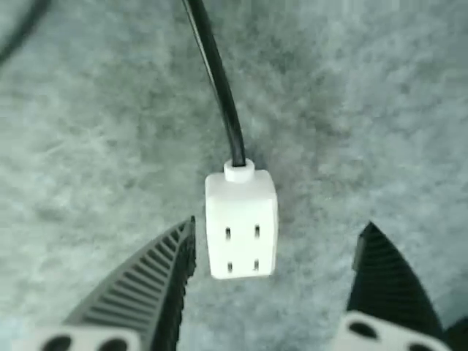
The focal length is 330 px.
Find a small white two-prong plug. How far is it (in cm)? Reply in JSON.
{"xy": [231, 239], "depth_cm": 13.0}
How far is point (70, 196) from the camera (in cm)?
15.1
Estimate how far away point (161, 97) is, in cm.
13.0
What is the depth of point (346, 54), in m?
0.126
